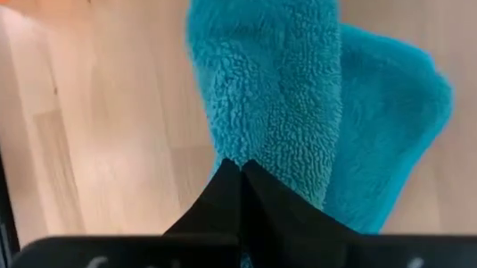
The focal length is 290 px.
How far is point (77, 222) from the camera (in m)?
0.23
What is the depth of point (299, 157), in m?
0.11
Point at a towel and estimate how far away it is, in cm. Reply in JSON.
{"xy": [326, 96], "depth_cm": 11.0}
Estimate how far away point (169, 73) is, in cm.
18.1
